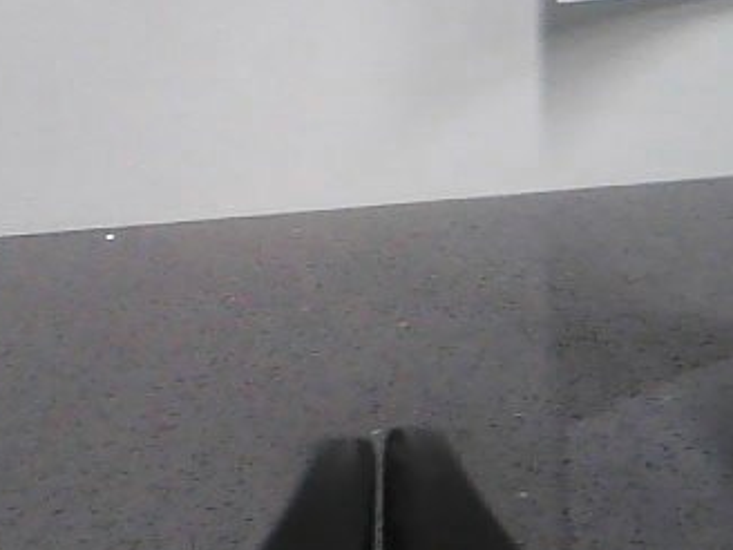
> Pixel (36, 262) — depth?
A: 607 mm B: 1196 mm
A
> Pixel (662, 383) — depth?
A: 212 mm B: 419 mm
B
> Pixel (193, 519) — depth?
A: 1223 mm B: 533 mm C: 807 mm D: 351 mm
D
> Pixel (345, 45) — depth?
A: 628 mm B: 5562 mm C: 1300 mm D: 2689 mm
A
